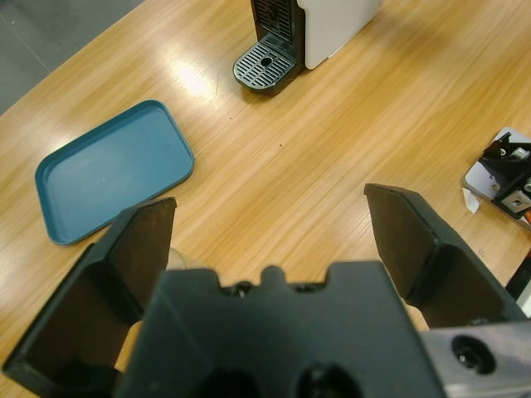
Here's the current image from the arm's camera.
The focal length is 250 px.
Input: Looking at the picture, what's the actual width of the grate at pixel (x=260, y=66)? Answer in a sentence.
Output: I'd put it at 73mm.
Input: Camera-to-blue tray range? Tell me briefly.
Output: Looks like 393mm.
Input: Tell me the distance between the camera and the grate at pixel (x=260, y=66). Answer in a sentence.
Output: Its depth is about 383mm.
